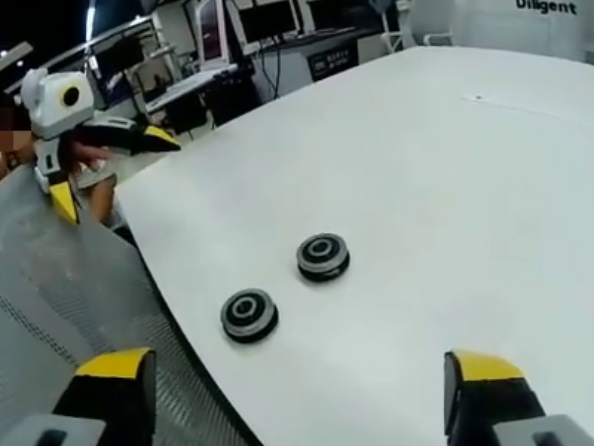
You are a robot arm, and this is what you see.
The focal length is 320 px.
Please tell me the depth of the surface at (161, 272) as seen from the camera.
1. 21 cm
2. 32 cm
2. 32 cm

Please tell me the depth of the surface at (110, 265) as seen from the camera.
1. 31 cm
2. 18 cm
1. 31 cm

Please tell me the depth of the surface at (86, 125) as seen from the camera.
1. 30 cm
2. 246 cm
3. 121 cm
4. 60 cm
1. 30 cm

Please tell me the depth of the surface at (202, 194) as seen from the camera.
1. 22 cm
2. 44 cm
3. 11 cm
2. 44 cm

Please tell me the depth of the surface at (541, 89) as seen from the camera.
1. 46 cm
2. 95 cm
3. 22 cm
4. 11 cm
1. 46 cm

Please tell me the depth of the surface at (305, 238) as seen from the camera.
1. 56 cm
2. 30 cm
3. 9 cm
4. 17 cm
2. 30 cm

